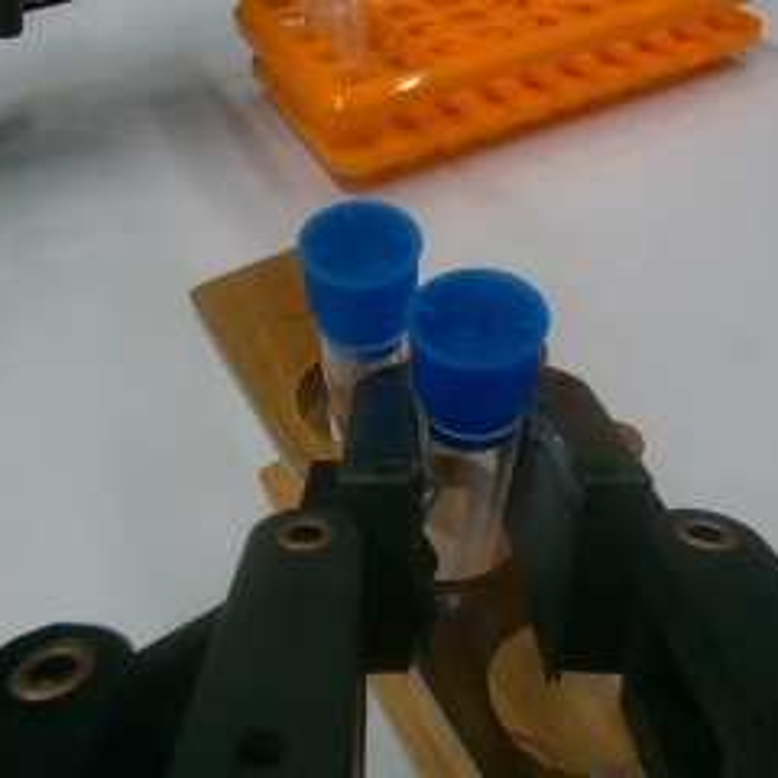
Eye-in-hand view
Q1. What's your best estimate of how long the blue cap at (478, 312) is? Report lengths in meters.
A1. 0.019 meters

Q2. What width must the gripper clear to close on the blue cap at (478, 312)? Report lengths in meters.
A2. 0.012 meters

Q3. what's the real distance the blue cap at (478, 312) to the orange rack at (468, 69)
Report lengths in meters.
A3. 0.252 meters

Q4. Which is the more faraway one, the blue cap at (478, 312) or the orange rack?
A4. the orange rack

